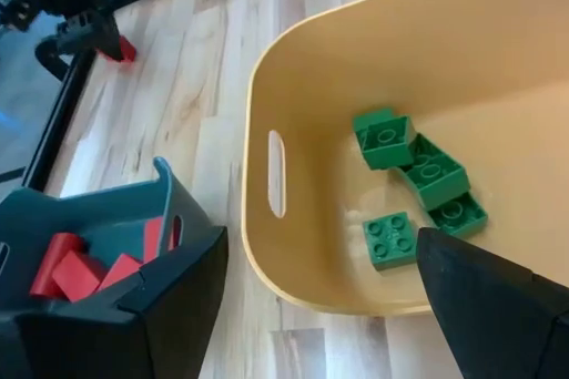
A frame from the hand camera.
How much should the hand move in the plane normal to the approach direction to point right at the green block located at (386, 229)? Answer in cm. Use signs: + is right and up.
[5.6, -6.3]
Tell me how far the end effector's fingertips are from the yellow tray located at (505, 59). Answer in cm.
23.6
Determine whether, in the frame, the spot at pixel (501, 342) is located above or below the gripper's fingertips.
below
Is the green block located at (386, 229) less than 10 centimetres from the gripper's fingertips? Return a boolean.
false
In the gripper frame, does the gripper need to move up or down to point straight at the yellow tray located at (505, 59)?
up
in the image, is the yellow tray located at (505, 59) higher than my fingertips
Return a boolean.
true
